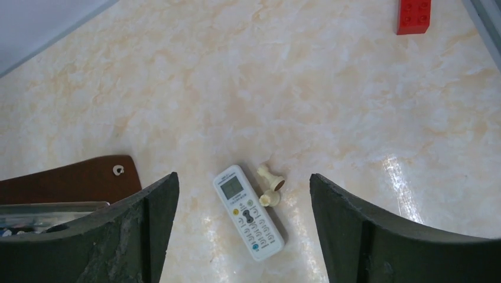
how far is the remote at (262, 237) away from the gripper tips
22.0 cm
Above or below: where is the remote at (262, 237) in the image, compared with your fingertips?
below
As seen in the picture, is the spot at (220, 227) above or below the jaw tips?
below
